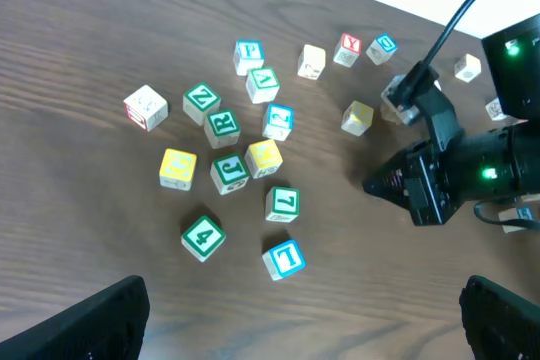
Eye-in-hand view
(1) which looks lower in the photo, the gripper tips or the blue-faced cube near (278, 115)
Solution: The gripper tips.
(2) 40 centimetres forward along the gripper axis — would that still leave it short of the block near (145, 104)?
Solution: No.
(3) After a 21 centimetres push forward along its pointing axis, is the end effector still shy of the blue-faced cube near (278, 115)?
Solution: Yes.
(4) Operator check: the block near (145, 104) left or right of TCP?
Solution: left
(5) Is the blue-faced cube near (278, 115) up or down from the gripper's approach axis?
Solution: down
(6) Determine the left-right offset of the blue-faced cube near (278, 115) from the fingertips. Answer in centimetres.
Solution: left 2.8
